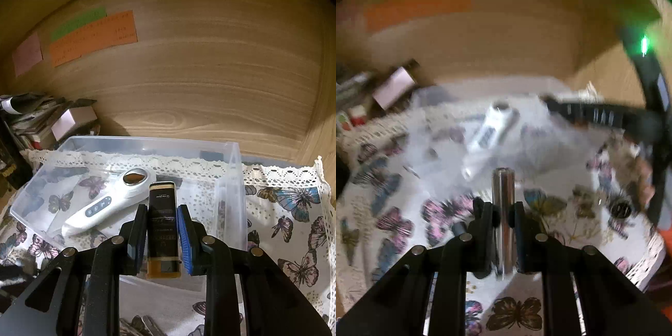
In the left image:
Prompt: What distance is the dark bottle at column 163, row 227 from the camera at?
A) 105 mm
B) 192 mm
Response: A

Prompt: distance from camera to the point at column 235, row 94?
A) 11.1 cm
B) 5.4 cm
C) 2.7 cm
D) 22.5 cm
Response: D

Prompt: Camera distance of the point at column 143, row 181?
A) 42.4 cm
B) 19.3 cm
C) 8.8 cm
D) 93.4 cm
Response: B

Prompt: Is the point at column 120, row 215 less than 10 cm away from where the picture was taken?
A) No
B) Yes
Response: A

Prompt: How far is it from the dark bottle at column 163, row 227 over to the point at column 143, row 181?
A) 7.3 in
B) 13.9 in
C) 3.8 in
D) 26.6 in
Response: C

